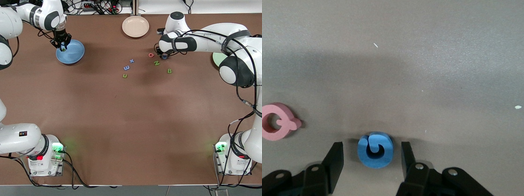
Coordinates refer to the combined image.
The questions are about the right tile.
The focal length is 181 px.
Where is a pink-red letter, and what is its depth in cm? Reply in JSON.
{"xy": [275, 121], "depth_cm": 16.5}
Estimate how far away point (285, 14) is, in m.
0.152
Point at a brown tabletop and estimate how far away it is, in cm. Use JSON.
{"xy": [420, 42], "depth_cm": 15.1}
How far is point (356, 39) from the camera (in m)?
0.152
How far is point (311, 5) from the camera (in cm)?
15.0
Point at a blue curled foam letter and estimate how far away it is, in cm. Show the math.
Pixel: (375, 150)
Edge pixels: (375, 131), (375, 168)
Size in pixels = 168 - 131 = 37 px
True size ≈ 3.2 cm
Depth = focal length × true size / size in pixels = 181 × 3.2 / 37 = 15.7 cm
